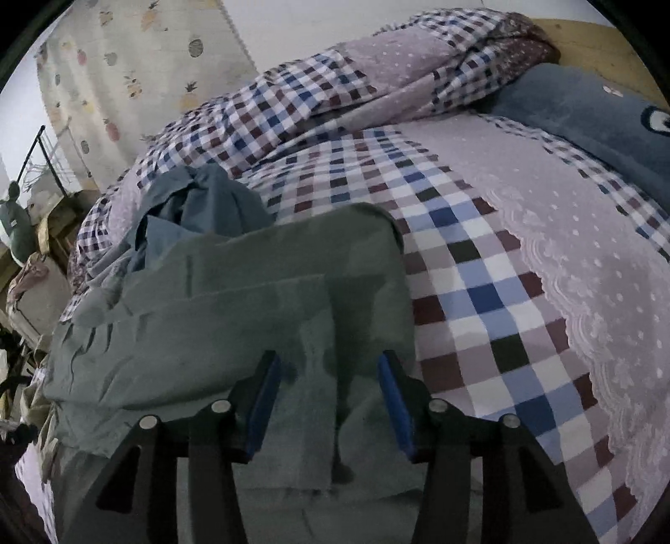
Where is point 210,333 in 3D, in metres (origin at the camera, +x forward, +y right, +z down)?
(0.149, -0.076, 0.027)

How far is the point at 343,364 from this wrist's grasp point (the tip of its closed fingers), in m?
0.01

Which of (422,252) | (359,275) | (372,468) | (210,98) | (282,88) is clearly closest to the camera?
(372,468)

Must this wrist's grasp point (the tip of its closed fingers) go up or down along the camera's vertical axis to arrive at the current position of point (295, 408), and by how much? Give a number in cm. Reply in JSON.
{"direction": "down", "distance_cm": 3.0}

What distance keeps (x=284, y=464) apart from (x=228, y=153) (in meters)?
0.61

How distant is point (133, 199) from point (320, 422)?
752 millimetres

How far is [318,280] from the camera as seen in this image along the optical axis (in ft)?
0.52

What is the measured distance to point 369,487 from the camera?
0.335 feet

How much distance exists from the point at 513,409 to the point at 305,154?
0.54 metres

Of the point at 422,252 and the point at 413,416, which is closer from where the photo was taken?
the point at 413,416

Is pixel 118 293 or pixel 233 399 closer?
pixel 233 399

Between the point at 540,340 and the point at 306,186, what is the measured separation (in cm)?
34.9

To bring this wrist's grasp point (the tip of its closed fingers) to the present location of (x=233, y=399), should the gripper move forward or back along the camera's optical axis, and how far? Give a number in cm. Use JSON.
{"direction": "back", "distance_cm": 4.9}

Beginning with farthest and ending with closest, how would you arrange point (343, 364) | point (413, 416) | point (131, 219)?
point (131, 219), point (343, 364), point (413, 416)

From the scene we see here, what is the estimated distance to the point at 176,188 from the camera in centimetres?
24.7

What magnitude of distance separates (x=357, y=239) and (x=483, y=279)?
4.08 inches

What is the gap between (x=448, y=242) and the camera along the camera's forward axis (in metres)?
0.21

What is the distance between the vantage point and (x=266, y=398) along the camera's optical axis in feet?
0.29

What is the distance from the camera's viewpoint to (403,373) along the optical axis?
0.313 ft

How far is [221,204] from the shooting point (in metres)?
0.19

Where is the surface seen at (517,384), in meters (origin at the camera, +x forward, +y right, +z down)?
(0.120, 0.115, 0.057)

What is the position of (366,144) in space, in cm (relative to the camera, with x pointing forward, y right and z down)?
(45.8, 7.2, -29.5)

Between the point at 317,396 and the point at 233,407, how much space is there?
0.07m

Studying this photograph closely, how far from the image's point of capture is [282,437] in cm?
12.8

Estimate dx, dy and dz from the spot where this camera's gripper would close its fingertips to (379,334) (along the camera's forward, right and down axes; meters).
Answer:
(0.019, 0.028, -0.011)

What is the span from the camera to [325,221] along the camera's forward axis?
0.17 metres

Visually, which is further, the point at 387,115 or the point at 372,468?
the point at 387,115
